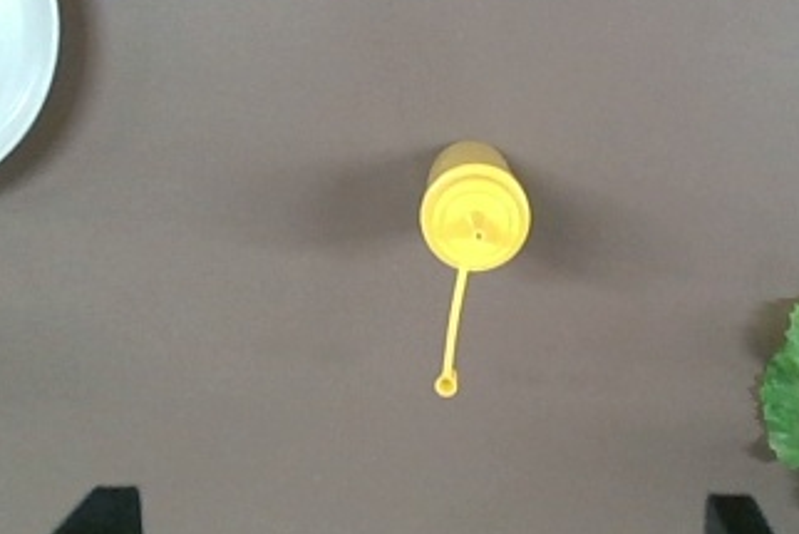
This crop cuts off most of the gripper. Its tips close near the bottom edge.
Prompt: Is the gripper going to be short of the yellow squeeze bottle @ (475, 202) even after moving 0.12 metres in the direction it points?
A) Yes
B) No
Response: A) Yes

